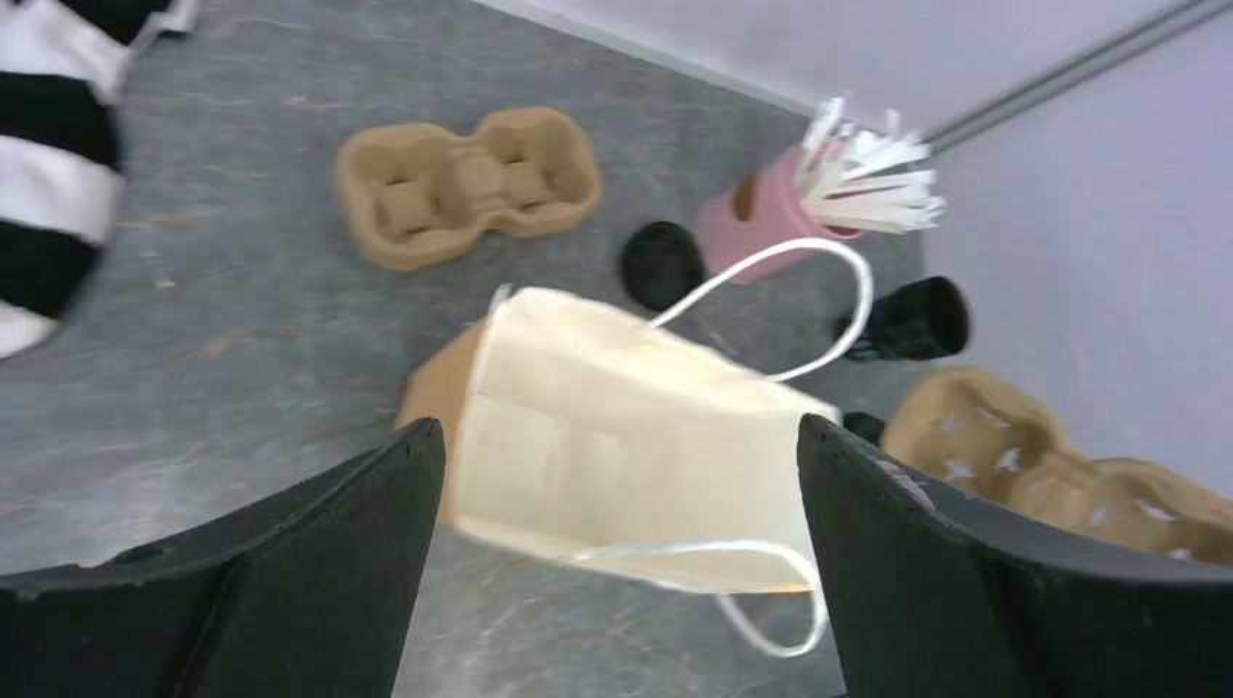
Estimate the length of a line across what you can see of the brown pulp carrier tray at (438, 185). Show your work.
Real span ≈ 21.7 cm
Edge pixels: (346, 210), (591, 147)
Span in pixels = √((591 − 346)² + (210 − 147)²) = 253 px
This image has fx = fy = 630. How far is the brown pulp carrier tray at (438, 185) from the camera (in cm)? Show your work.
Depth = focal length × real span / span in pixels = 630 × 21.7 / 253 = 54.0 cm
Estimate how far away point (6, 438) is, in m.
0.402
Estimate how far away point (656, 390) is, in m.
0.429
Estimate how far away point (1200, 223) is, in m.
0.655
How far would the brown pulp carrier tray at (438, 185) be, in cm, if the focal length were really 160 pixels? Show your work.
Depth = focal length × real span / span in pixels = 160 × 21.7 / 253 = 13.7 cm
